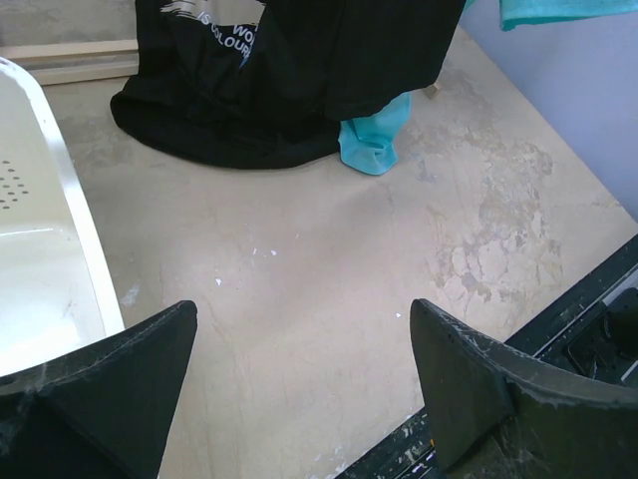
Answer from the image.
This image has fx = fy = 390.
(1) Which sits closer to the camera, the black t-shirt seen at (x=270, y=81) or the teal hem seen at (x=374, y=140), in this frame?
Solution: black t-shirt
(2) Which one's nearer, point (x=606, y=258) or point (x=252, y=239)?
Solution: point (x=252, y=239)
(3) Distance of point (x=120, y=122) from the lens, in cm? Leave out the unit.
Solution: 45.8
(4) From where the camera is, is point (x=140, y=337) the more distant one compared to point (x=446, y=105)? Return a boolean.
Solution: False
(5) Please determine how far apart the teal hem seen at (x=374, y=140) and the black t-shirt seen at (x=270, y=81) are. (in cm) Leave out the unit.
Solution: 18.0
(6) Checking: how far is point (x=410, y=163) from my camera right now, in cm? Leave out the unit.
Solution: 58.6
(7) Point (x=140, y=337) from point (x=446, y=105), distance, in cm? Leave out the unit.
Solution: 68.7
(8) Is point (x=534, y=184) out past 100 centimeters from the camera? Return a boolean.
Solution: False
